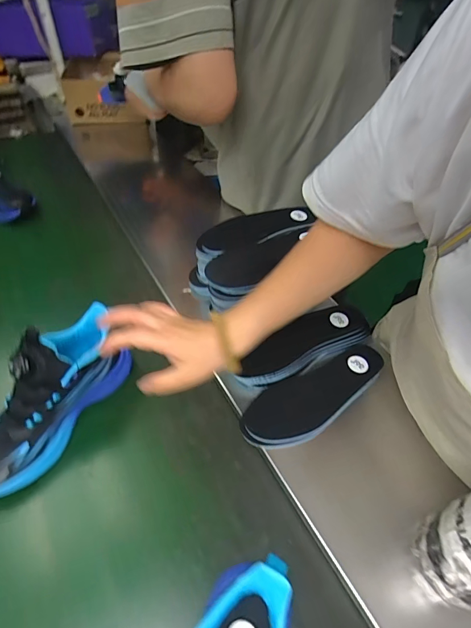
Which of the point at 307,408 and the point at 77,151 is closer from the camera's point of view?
the point at 307,408

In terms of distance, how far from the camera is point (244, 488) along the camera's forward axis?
1.459 ft

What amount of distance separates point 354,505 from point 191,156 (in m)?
1.122

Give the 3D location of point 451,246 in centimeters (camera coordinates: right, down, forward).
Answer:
(15.1, -4.7, 26.5)

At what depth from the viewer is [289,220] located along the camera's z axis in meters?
0.626

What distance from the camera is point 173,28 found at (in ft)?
1.595

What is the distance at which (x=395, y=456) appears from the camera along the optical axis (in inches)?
19.48

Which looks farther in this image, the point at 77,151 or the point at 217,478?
the point at 77,151

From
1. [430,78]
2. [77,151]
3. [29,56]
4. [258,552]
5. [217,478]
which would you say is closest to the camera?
[430,78]

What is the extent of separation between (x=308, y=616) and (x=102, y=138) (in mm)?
1203

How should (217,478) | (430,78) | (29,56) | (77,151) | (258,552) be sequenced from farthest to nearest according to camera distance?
(29,56) → (77,151) → (217,478) → (258,552) → (430,78)

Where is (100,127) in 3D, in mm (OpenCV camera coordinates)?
(-391, -542, 1105)

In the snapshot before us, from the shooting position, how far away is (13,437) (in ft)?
1.369

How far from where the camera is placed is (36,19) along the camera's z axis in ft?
3.790

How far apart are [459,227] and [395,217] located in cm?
5.1

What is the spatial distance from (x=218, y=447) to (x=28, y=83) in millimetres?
1396

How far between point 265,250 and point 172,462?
0.318 m

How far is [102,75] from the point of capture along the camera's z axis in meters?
1.297

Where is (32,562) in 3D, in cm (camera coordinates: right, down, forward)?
(-21.4, 26.2, 40.0)

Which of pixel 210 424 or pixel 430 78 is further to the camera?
pixel 210 424

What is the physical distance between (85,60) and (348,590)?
5.028 ft

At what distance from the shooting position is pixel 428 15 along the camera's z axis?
7.138 ft

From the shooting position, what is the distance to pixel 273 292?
0.379m
